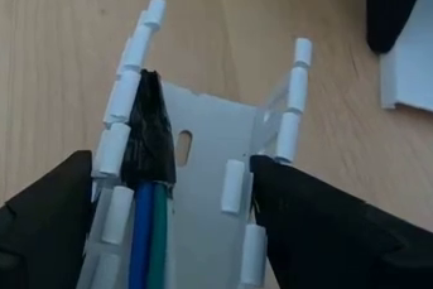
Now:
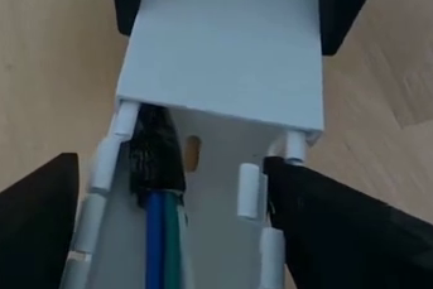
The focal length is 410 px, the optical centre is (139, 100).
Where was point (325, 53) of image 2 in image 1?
moved
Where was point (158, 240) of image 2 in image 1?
moved
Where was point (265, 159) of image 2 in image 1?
on the gripper
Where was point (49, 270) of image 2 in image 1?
on the gripper
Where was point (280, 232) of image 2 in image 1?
on the gripper
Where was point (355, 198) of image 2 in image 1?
on the gripper
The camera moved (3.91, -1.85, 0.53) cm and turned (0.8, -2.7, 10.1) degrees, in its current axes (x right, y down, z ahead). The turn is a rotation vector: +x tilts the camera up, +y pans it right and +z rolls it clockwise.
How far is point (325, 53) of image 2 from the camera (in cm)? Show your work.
In image 1: it moved, so can't triangulate
Estimated depth ~ 12.3 cm
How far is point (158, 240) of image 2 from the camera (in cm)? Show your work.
In image 1: it moved, so can't triangulate
Estimated depth ~ 11.5 cm
